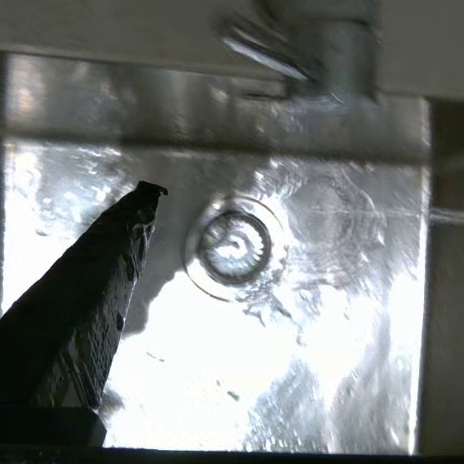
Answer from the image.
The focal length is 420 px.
Let's figure out how wide the sink drain is. Answer: about 11.1 centimeters
